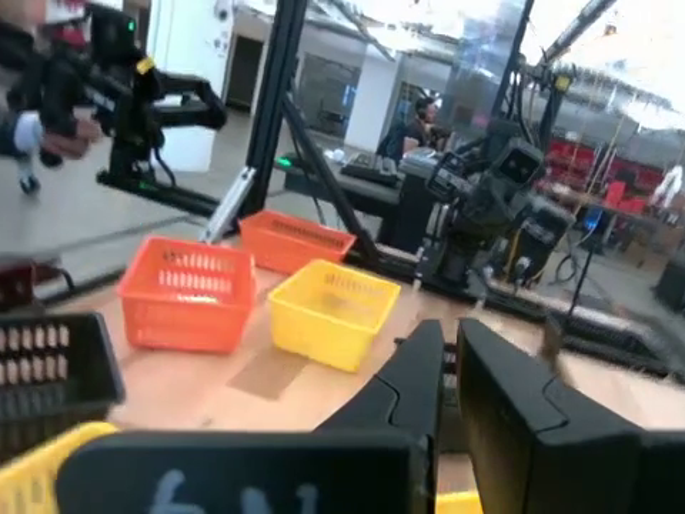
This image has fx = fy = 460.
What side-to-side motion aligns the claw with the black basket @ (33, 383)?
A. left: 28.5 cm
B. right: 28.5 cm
A
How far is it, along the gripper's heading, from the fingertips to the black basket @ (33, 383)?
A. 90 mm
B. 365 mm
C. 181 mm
C
